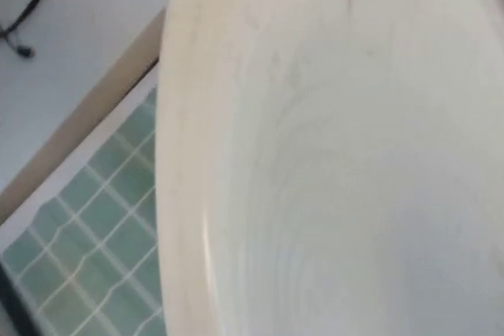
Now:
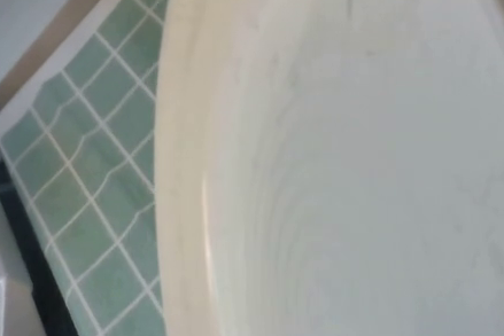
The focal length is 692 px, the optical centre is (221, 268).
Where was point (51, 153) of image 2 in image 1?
[52, 268]
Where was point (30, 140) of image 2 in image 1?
[31, 256]
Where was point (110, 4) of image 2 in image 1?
[98, 139]
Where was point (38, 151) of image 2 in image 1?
[40, 267]
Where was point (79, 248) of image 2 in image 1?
out of view
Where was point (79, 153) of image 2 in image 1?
[81, 269]
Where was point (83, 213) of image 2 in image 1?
[89, 322]
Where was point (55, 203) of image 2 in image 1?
[63, 313]
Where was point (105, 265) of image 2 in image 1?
out of view
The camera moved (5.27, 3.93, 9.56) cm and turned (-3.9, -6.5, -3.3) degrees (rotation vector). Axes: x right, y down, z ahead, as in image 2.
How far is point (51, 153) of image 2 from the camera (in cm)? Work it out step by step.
Same point in image 1: (52, 268)
Lens distortion: small
Without the rotation = (52, 268) rotated by (3.9, 6.5, 3.3) degrees = (135, 214)
Parallax in x = 135 − 51 = 84 px
Pixels from centre = 135 − 221 = -86 px
Depth = (focal length × move right − pixels from centre × move ahead) / parallax = (692 × 5.27 − (-86) × 9.56) / 84 = (3646.84 − (-822.16)) / 84 = 4469 / 84 = 53.2 cm
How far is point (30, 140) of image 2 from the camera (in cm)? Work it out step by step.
Same point in image 1: (31, 256)
Lens distortion: small
Without the rotation = (31, 256) rotated by (3.9, 6.5, 3.3) degrees = (115, 201)
Parallax in x = 115 − 30 = 85 px
Pixels from centre = 115 − 221 = -106 px
Depth = (focal length × move right − pixels from centre × move ahead) / parallax = (692 × 5.27 − (-106) × 9.56) / 85 = (3646.84 − (-1013.36)) / 85 = 4660.2 / 85 = 54.8 cm
